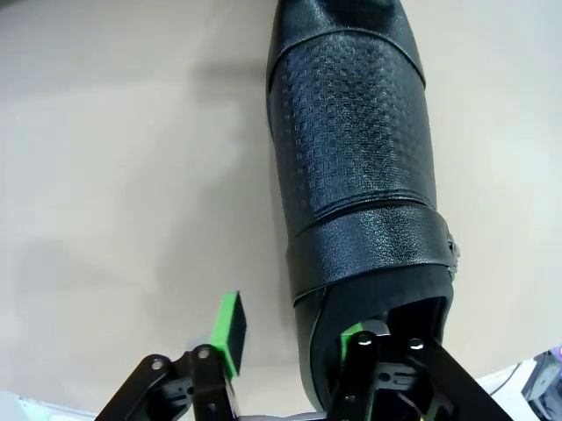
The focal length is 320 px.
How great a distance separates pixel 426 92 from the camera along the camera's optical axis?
6.84 inches

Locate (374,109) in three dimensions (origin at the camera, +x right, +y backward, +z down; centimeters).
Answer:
(3.7, -11.9, -4.3)

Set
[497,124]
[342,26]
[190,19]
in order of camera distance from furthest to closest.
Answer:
[497,124] > [190,19] > [342,26]

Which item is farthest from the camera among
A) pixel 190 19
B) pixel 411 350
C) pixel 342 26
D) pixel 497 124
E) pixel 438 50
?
pixel 497 124

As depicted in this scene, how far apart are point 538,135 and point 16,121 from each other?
1.252 ft

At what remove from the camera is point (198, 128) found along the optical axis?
0.165 m

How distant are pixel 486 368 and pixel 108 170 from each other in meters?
0.399

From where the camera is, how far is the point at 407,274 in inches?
3.99

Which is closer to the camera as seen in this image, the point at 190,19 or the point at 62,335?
the point at 190,19

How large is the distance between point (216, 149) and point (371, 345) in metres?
0.126

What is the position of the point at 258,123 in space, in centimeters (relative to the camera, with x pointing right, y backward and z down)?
(-1.3, -16.8, -5.1)

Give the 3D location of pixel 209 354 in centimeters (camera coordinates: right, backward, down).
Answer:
(-2.4, -9.7, 4.6)

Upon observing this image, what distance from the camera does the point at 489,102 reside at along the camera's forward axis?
0.180 meters

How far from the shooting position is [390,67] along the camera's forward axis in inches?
4.87

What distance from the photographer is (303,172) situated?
4.85 inches

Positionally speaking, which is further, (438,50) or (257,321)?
(257,321)

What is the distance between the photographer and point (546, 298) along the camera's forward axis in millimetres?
258

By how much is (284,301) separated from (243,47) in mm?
158

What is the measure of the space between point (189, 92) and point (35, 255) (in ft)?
0.505

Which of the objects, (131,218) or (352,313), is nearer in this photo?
(352,313)

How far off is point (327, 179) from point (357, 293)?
4.3 cm

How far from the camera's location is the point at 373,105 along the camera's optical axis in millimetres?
119

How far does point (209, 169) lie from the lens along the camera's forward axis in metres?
0.173
